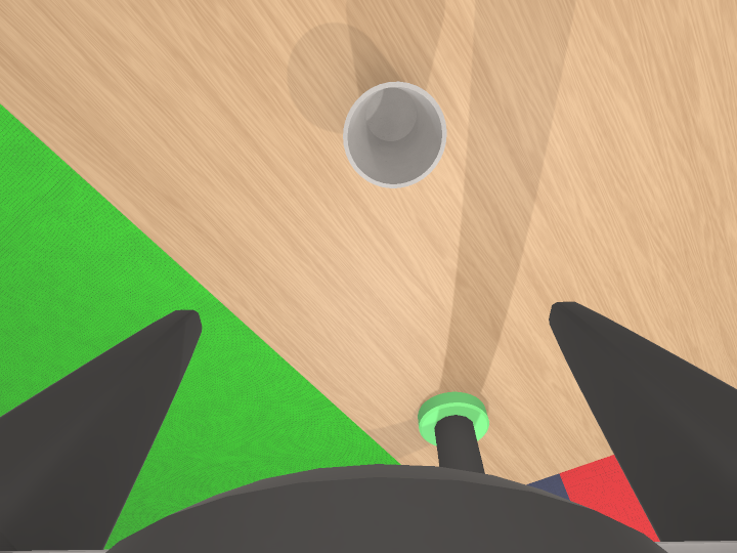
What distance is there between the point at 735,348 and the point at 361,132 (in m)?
0.494

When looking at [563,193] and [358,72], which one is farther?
[563,193]

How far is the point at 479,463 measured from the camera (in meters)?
0.454

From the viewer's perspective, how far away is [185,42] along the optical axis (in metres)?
0.313

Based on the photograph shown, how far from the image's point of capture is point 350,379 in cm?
50.4

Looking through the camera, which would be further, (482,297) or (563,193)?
(482,297)

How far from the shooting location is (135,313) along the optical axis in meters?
1.453

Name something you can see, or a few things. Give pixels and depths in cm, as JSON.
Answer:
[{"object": "cup", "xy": [394, 134], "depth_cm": 34.3}]

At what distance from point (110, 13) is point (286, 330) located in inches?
12.59

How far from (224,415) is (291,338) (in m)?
1.469

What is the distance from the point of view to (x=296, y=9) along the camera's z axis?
0.986 feet

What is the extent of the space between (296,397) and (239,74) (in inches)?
59.61

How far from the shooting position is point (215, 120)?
13.51 inches

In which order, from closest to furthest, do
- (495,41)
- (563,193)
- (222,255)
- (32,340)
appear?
(495,41) → (563,193) → (222,255) → (32,340)

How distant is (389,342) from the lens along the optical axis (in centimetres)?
47.1

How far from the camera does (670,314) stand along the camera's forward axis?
1.453 ft

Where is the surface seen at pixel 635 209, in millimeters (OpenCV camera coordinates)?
(249, -63, 379)

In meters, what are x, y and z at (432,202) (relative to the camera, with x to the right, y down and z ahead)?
(0.060, -0.069, 0.379)
